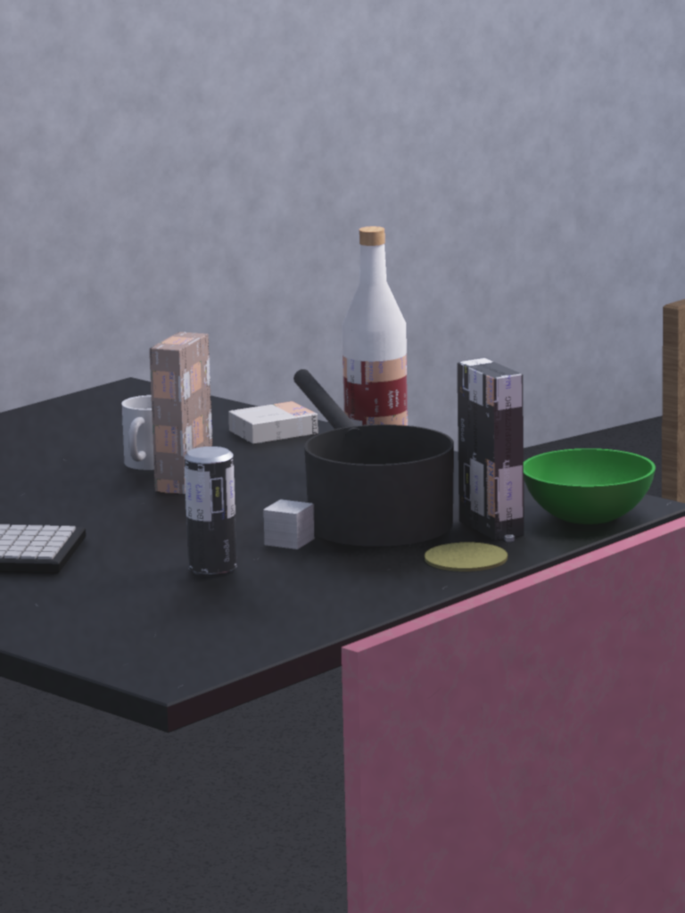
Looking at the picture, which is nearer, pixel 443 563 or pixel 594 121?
pixel 443 563

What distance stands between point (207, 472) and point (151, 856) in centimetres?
169.4

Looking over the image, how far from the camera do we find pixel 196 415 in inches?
144.39

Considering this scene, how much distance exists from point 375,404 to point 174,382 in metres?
0.241

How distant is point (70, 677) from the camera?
3.069 meters

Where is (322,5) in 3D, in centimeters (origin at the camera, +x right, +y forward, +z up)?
(-4.2, 649.4, 94.9)

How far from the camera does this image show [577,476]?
3.589m

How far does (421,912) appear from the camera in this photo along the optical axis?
2896mm

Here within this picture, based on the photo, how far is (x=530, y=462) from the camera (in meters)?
3.554

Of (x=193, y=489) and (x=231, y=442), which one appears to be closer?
(x=193, y=489)

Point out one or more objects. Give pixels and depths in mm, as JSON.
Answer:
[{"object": "bowl", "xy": [588, 483], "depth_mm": 3586}, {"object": "block", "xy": [288, 524], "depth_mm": 3437}]

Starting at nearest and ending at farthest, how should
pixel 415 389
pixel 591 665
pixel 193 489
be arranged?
pixel 591 665, pixel 193 489, pixel 415 389

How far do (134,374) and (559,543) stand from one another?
10.024 ft

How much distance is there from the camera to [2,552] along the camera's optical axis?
3.398m

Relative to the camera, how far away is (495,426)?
134.52 inches

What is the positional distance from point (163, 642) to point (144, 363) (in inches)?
129.71

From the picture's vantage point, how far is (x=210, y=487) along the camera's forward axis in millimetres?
3322

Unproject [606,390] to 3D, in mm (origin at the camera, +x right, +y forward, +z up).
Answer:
(618, 7213, 155)
